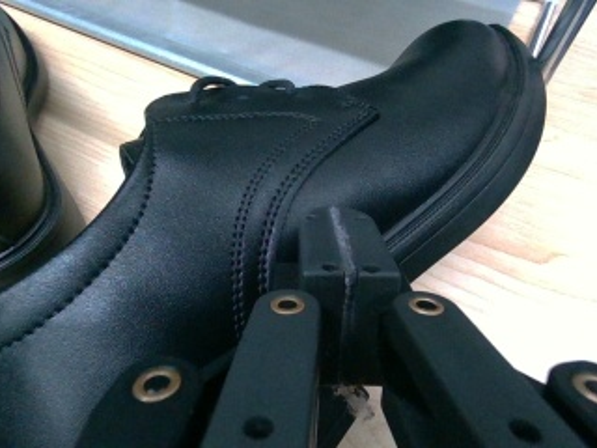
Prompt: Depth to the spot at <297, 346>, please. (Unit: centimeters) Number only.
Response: 6.3

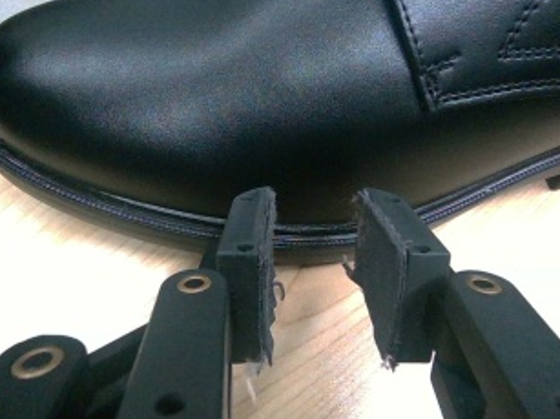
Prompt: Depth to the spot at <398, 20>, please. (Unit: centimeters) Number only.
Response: 9.4

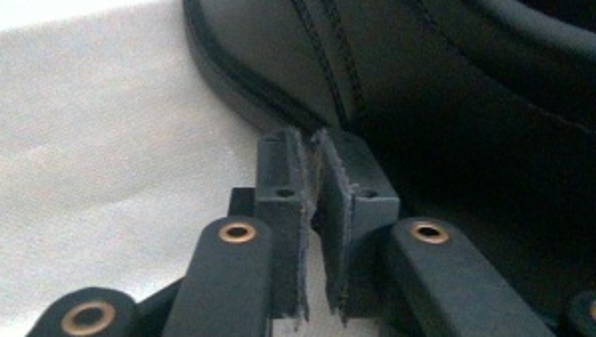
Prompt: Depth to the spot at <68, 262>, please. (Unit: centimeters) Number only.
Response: 12.5

